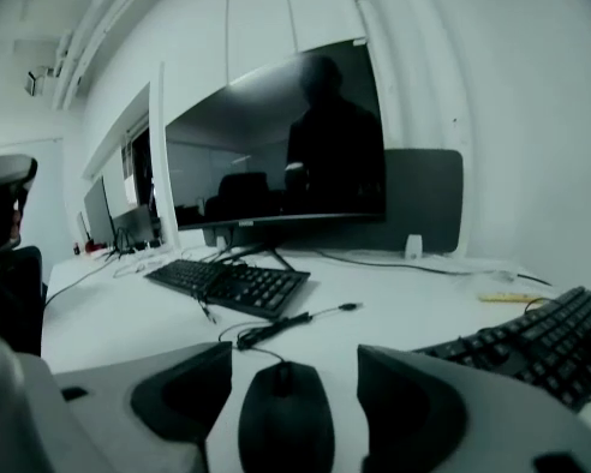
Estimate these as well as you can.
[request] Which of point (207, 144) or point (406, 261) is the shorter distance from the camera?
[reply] Point (406, 261).
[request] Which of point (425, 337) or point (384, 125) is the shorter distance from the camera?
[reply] Point (425, 337).
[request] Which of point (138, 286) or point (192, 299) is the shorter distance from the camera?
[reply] Point (192, 299).
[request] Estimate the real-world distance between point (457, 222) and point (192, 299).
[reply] 60.7 centimetres.
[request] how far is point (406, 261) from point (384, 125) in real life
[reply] 35.7 centimetres.
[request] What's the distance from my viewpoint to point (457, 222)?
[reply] 35.0 centimetres.
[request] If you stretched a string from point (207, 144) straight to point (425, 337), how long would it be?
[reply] 60.7 centimetres.
